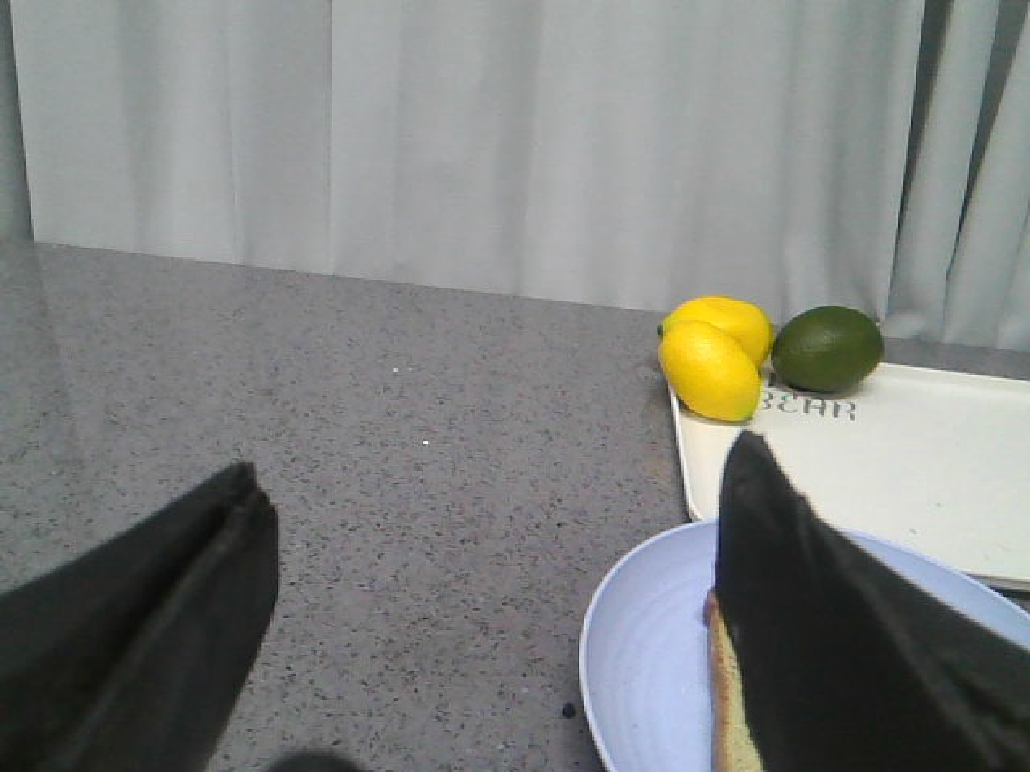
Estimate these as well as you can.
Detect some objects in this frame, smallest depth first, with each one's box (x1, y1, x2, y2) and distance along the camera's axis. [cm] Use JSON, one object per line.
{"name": "bread slice", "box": [705, 592, 763, 772], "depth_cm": 29.5}
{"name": "light blue plate", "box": [579, 521, 1030, 772], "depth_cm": 35.1}
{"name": "white cutting board", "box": [670, 363, 1030, 590], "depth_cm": 53.7}
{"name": "yellow lemon", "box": [658, 320, 761, 421], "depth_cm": 53.8}
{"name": "yellow lemon", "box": [660, 296, 774, 367], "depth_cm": 59.2}
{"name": "gray curtain", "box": [13, 0, 1030, 351], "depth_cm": 69.0}

